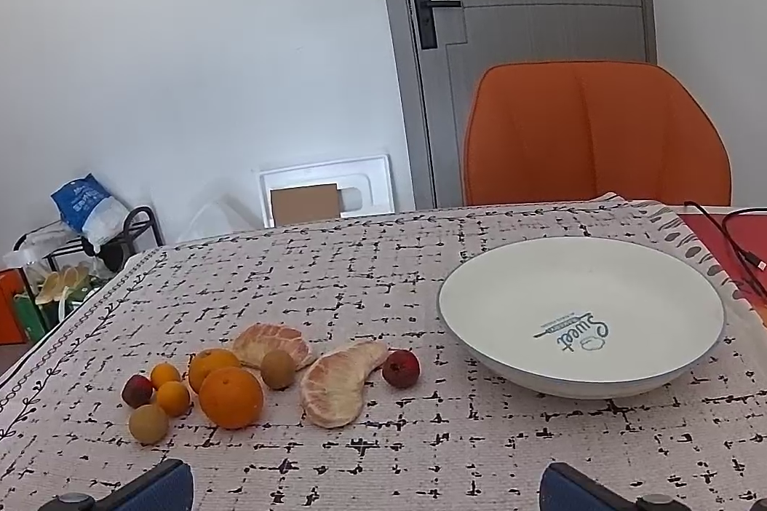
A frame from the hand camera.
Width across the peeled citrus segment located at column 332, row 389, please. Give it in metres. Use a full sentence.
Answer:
In reality, the peeled citrus segment located at column 332, row 389 is 0.036 m wide.
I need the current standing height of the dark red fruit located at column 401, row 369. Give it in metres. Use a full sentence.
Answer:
As it sits, the dark red fruit located at column 401, row 369 is 0.018 m tall.
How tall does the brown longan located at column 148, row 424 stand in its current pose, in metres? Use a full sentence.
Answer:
The brown longan located at column 148, row 424 stands 0.018 m high.
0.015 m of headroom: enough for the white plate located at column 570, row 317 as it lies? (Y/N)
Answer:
N
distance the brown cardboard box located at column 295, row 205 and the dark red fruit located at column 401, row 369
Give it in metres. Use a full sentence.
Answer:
The distance of the brown cardboard box located at column 295, row 205 from the dark red fruit located at column 401, row 369 is about 1.569 m.
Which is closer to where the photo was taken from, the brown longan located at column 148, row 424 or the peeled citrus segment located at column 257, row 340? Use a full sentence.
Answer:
Weighing the brown longan located at column 148, row 424 against the peeled citrus segment located at column 257, row 340 for camera distance, the nearer is the brown longan.
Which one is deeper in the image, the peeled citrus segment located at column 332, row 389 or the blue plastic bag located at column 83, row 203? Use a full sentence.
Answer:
Comparing the peeled citrus segment located at column 332, row 389 and the blue plastic bag located at column 83, row 203, the more distant object is the blue plastic bag.
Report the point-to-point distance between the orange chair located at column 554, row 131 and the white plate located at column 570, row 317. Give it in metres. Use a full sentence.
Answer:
The orange chair located at column 554, row 131 and the white plate located at column 570, row 317 sit about 0.535 m from each other.
